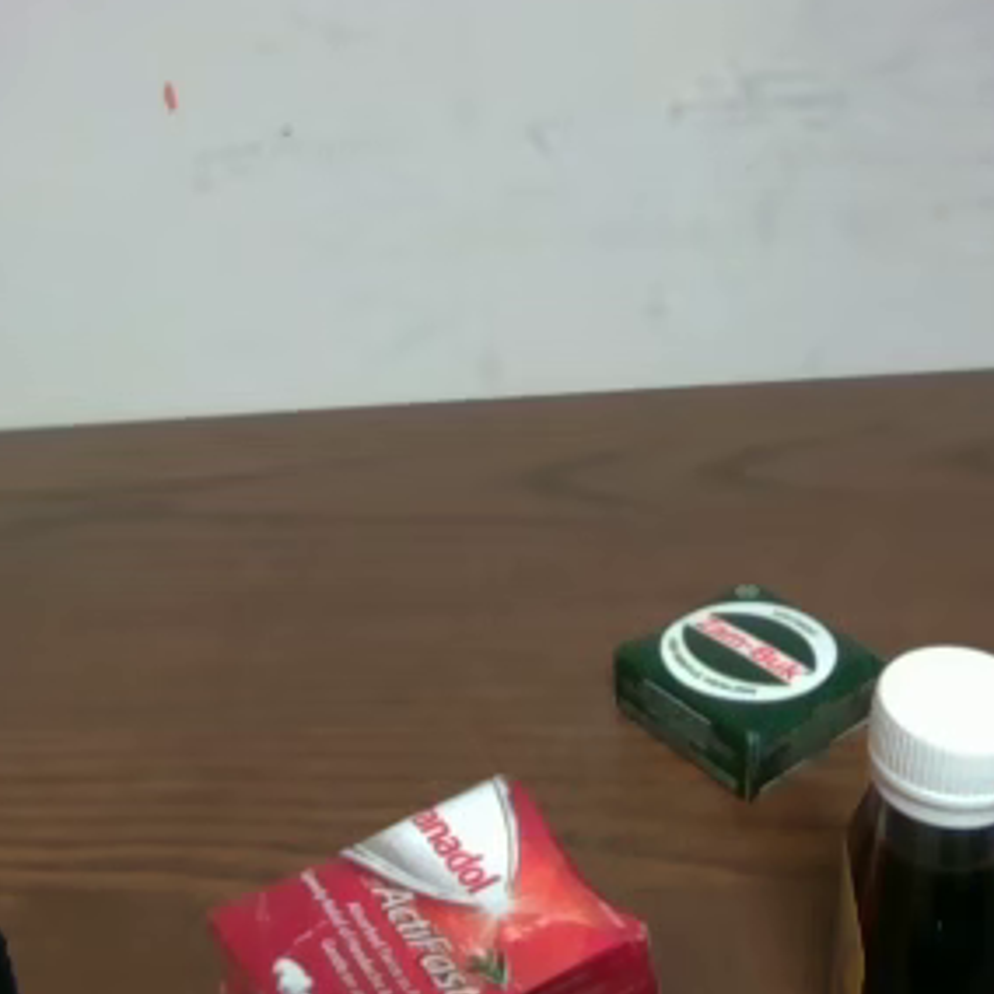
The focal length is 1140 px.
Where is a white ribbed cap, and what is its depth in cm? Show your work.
Pixel: (953, 705)
Opposite edges: (955, 649), (955, 827)
Apparent span = 827 - 649 = 178 px
True span ≈ 3.4 cm
Depth = focal length · true span / apparent span = 1140 · 3.4 / 178 = 21.8 cm
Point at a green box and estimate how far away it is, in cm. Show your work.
Pixel: (743, 680)
Opposite edges: (668, 625), (828, 740)
Apparent span = √((828 - 668)² + (740 - 625)²) = 197 px
True span ≈ 6.4 cm
Depth = focal length · true span / apparent span = 1140 · 6.4 / 197 = 37.0 cm
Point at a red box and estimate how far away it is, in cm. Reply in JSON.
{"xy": [432, 960], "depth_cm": 26.2}
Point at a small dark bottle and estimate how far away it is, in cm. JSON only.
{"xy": [929, 922], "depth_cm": 21.7}
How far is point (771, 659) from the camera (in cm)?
36.2
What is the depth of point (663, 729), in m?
0.37
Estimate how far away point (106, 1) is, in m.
0.54
